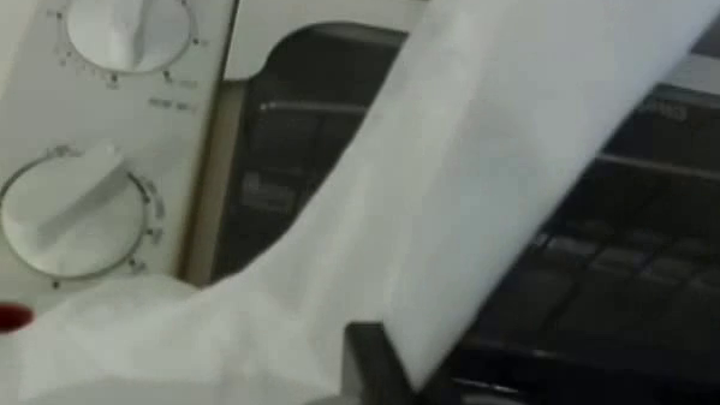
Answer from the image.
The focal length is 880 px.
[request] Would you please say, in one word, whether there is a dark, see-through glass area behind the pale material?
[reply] Yes
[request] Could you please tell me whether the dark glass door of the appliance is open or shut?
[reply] It looks shut
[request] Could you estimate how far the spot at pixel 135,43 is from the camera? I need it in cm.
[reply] 27 cm
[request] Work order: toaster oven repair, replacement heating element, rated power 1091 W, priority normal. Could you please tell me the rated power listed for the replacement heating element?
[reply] The rated power listed for the replacement heating element is 1091 W.
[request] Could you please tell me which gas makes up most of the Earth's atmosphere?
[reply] Nitrogen
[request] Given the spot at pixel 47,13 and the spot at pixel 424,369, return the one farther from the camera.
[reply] The spot at pixel 47,13
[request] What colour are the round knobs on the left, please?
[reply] White or off-white
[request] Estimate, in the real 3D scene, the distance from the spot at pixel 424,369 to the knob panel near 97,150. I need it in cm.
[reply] 14 cm
